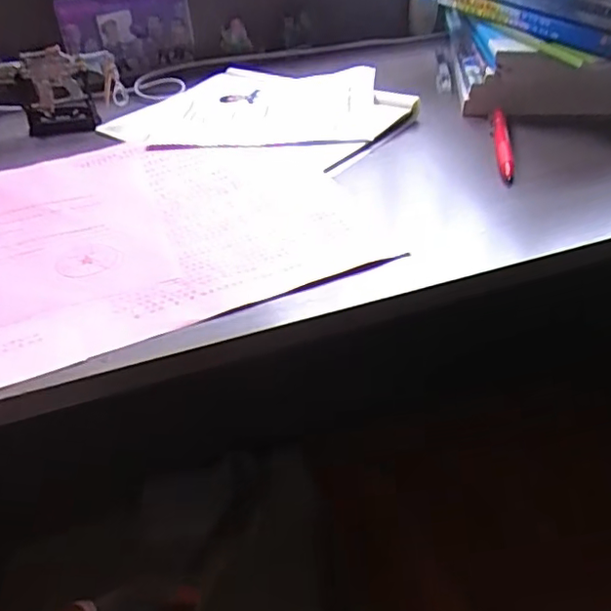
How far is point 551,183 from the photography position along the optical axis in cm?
45.2

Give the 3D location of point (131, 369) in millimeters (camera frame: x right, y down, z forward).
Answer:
(-95, 35, 321)

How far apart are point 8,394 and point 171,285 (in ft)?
0.363

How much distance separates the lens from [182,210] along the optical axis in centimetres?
45.1

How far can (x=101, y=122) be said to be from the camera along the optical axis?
1.948 ft

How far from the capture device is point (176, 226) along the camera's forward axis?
43.2 centimetres

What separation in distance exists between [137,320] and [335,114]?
0.289 metres

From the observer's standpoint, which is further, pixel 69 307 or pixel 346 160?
pixel 346 160

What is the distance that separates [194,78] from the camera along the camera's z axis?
67.3cm

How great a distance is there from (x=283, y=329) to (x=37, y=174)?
0.312 metres

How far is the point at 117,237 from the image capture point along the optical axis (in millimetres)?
424

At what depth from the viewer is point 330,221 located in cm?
43.3

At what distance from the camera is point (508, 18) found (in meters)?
0.554

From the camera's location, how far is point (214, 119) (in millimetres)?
589

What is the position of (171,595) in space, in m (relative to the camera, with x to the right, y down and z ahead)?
(-0.105, 0.228, 0.463)

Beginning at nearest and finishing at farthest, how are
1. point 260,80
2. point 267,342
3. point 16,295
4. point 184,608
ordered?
point 267,342
point 16,295
point 184,608
point 260,80

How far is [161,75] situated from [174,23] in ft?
0.257

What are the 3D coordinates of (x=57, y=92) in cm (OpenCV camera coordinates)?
(-25.4, -21.8, 60.3)

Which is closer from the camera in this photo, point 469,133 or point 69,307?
point 69,307

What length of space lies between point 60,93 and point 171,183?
0.707 feet

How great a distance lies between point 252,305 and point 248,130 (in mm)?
258

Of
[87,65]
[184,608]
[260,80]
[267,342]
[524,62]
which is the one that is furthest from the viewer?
[260,80]

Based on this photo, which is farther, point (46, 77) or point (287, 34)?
point (287, 34)
